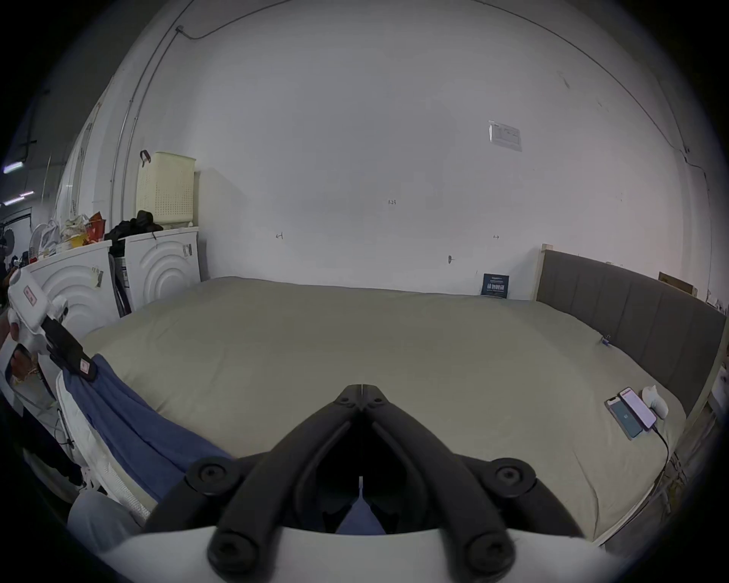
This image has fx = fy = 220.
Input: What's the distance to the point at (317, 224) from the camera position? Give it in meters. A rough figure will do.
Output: about 1.13m
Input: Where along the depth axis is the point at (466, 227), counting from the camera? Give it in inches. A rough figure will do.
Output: about 41in
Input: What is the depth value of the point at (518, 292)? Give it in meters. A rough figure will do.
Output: about 1.11m
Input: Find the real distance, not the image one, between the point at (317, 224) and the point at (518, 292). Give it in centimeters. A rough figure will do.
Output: about 126cm
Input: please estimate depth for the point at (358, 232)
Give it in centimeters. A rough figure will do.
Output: about 112cm
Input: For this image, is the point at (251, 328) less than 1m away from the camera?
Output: yes
